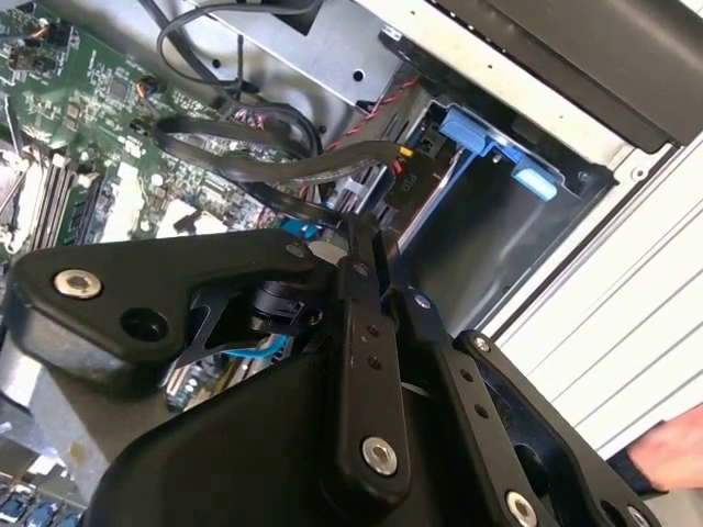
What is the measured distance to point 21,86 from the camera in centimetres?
29.6

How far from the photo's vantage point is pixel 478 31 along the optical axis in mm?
128

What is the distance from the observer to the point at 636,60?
0.13m

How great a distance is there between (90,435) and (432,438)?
0.190 feet

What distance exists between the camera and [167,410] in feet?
0.24

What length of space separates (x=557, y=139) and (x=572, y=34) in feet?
0.10

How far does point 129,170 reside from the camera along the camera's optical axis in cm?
31.5

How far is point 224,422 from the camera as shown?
0.07 metres

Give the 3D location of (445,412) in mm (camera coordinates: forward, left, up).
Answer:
(86, -19, -30)

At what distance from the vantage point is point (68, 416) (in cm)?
6.4

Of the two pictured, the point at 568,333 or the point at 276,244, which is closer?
the point at 276,244

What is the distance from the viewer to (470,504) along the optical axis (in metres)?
0.07

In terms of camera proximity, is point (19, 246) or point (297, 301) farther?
point (19, 246)

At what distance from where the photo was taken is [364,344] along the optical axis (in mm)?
89

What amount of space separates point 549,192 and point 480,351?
0.07 metres

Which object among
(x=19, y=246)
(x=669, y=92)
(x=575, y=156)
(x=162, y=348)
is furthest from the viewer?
(x=19, y=246)

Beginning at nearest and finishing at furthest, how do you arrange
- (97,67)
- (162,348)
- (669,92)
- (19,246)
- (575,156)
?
(162,348) < (669,92) < (575,156) < (97,67) < (19,246)

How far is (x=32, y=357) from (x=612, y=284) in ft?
1.23

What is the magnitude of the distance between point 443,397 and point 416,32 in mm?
105

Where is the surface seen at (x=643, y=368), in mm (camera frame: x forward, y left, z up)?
(372, -253, -92)

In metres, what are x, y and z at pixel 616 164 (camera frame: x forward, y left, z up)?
(0.142, -0.088, 0.032)

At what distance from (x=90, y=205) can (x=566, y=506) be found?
34.7 cm

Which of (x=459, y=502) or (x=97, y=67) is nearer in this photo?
(x=459, y=502)
